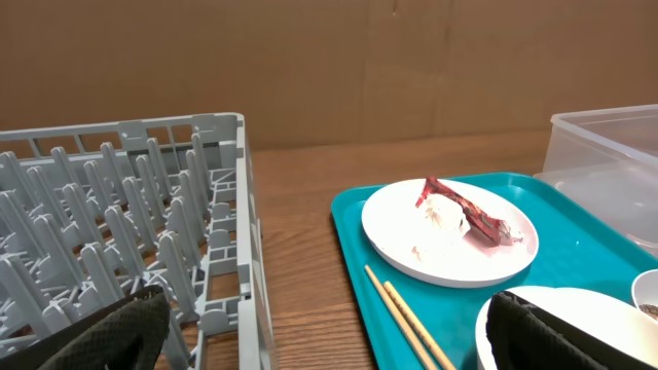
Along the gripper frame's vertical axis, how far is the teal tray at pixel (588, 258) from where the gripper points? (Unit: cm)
Down: 15.1 centimetres
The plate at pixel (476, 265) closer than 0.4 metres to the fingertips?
Yes
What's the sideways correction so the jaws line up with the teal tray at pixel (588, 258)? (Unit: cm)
Right: 27.5 centimetres
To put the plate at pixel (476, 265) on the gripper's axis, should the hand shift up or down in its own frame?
Down
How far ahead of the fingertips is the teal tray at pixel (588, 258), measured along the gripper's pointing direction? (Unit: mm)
Around 211 millimetres
